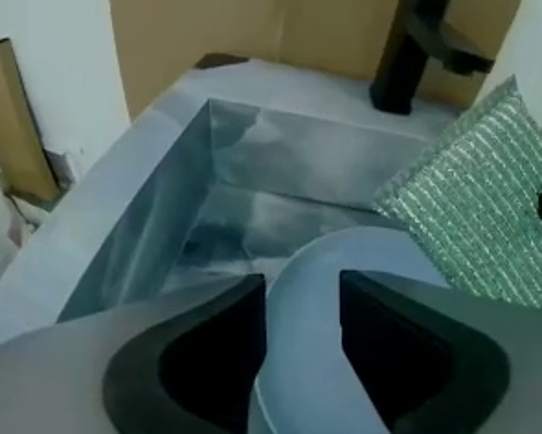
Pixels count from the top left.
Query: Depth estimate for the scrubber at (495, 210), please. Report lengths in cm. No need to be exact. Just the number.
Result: 11
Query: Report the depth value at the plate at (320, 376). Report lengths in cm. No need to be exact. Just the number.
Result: 23
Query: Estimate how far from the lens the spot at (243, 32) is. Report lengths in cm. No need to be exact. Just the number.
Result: 32
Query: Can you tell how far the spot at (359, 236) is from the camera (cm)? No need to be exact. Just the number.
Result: 29
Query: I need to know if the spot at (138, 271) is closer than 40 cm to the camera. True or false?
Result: True.
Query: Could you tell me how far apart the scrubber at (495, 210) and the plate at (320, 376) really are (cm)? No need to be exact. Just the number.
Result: 20
